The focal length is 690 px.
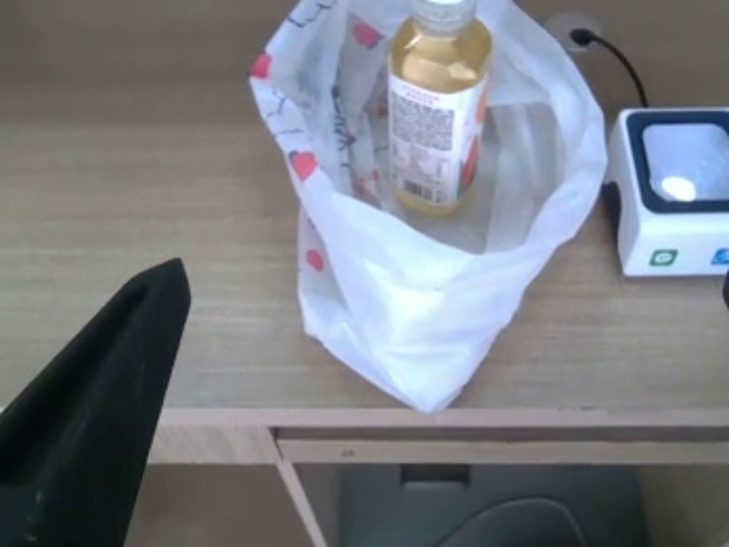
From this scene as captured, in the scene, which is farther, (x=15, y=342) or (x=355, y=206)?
(x=15, y=342)

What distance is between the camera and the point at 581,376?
0.457 m

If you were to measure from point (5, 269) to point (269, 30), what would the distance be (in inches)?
12.95

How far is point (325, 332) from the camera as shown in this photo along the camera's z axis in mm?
453

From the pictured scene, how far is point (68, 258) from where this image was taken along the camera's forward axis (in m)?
0.528

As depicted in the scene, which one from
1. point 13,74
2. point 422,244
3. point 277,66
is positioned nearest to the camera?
point 422,244

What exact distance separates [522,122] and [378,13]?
151 millimetres

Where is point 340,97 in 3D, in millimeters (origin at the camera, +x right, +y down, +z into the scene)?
(-18, -141, 571)

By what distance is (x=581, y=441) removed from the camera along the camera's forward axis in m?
0.516

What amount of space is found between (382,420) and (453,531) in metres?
0.717

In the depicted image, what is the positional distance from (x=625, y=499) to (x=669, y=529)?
0.119 meters

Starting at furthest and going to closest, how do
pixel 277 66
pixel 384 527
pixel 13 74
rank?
1. pixel 384 527
2. pixel 13 74
3. pixel 277 66

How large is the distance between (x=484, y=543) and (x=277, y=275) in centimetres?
74.7

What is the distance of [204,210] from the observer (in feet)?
1.807

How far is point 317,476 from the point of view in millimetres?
797

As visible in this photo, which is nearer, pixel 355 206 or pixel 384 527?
pixel 355 206

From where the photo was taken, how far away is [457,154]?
487mm

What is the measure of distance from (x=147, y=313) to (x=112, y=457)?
0.025 meters

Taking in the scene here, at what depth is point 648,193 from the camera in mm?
473

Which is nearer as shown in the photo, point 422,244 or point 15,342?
point 422,244

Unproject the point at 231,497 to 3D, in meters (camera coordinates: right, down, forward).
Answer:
(-0.194, 0.332, 1.015)

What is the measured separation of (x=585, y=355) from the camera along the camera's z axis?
0.466 metres

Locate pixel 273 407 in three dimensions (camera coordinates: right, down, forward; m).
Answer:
(-0.058, 0.088, 0.449)
